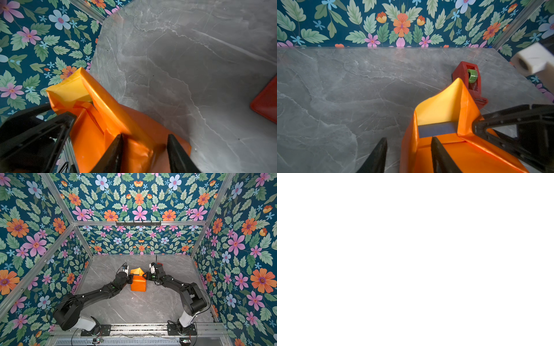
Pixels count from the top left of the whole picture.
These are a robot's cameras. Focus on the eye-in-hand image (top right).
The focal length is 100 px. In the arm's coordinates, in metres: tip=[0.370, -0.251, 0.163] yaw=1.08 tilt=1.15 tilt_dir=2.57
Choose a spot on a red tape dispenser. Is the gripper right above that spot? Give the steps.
Red tape dispenser: pixel (470, 81)
Going straight down, the gripper lands at: (397, 159)
Error right in the picture ≈ 0.202 m
Error up in the picture ≈ 0.177 m
Picture right, in the arm's axes = (cos(yaw), sin(yaw)) = (cos(1.08), sin(1.08)) = (0.471, 0.882)
Picture up, in the arm's axes = (-sin(yaw), cos(yaw)) = (-0.882, 0.471)
Move = error right * picture right + error up * picture up = 0.202 * (0.471, 0.882) + 0.177 * (-0.882, 0.471) = (-0.061, 0.262) m
New position = tip + move = (0.370, -0.251) + (-0.061, 0.262) = (0.309, 0.011) m
Length of the move = sqrt((-0.061)^2 + 0.262^2) = 0.269 m
Lined up (within 0.02 m)? 0.269 >= 0.02, so no
